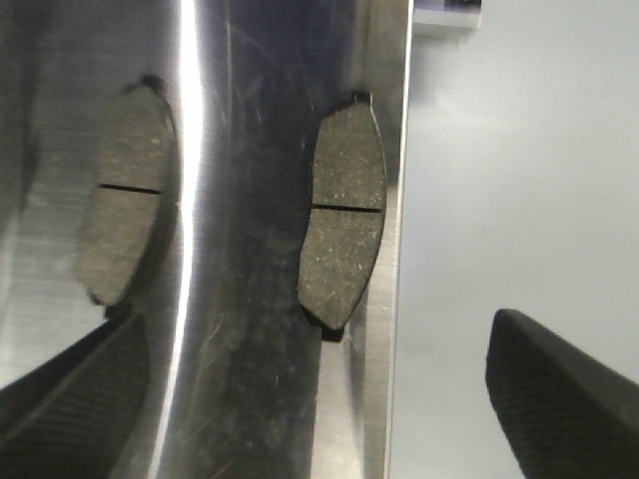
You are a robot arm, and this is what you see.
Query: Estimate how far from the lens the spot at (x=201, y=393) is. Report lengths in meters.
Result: 0.233 m
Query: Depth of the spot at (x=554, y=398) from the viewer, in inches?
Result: 3.4 in
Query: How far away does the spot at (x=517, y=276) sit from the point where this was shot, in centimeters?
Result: 91.0 cm
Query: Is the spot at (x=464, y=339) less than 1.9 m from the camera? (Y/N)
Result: Y
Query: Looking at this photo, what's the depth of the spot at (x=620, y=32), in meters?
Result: 0.936 m
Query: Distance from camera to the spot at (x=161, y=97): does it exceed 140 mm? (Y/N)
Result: Y
